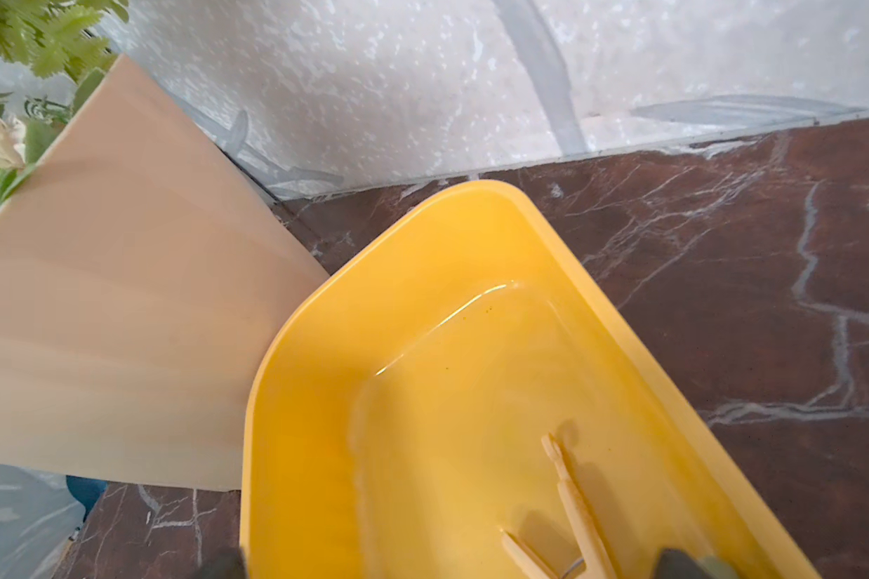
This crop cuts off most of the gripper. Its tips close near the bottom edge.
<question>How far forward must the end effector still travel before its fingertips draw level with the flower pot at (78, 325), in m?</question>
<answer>0.098 metres</answer>
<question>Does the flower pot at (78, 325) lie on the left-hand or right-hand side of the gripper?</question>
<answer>left</answer>
